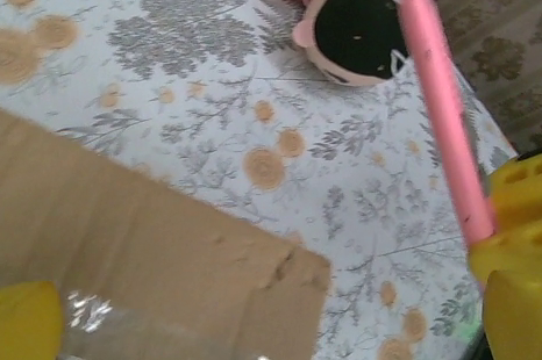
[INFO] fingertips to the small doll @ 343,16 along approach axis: 0.344 m
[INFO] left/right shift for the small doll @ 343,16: Right: 0.072 m
